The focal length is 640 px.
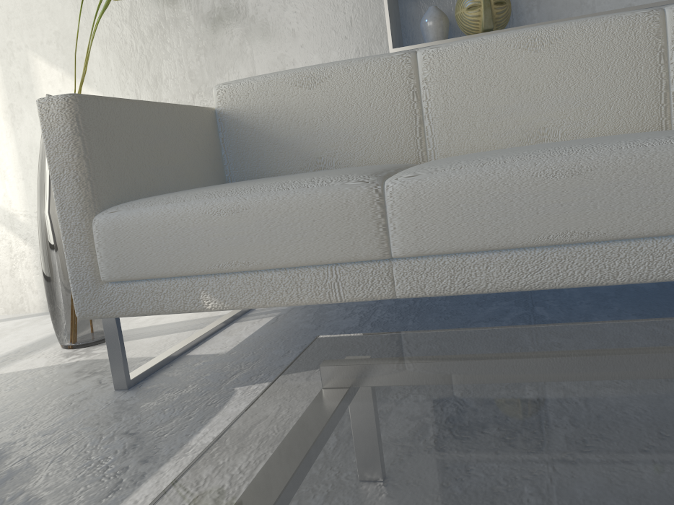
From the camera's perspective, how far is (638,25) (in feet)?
4.77

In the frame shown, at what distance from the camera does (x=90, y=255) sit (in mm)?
1243

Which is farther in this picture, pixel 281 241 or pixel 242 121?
pixel 242 121

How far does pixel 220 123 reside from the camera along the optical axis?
1.76 metres

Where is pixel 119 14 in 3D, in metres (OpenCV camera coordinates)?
(-0.70, -0.76, 2.04)

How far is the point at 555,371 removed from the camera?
57 centimetres

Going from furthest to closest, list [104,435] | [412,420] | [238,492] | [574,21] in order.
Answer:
1. [574,21]
2. [104,435]
3. [412,420]
4. [238,492]

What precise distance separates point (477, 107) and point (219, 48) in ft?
2.81

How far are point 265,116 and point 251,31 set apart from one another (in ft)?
1.25

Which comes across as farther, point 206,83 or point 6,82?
point 6,82

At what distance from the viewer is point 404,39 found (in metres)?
2.03

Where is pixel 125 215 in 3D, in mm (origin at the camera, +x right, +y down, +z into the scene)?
(-396, -70, 1196)

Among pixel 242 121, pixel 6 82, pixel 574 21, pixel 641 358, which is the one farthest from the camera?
pixel 6 82

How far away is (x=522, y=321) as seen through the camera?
55.6 inches

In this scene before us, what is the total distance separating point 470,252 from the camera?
3.41ft

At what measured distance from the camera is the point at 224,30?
196 centimetres

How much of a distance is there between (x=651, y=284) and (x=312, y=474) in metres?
1.40

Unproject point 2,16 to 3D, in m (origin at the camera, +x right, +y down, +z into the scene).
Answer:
(-1.13, -0.80, 2.15)

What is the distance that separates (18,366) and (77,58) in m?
1.06

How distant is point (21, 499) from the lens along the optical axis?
0.87m

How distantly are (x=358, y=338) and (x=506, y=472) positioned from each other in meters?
0.36

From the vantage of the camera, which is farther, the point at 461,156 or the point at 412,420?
the point at 461,156

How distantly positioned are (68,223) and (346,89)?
2.53 ft
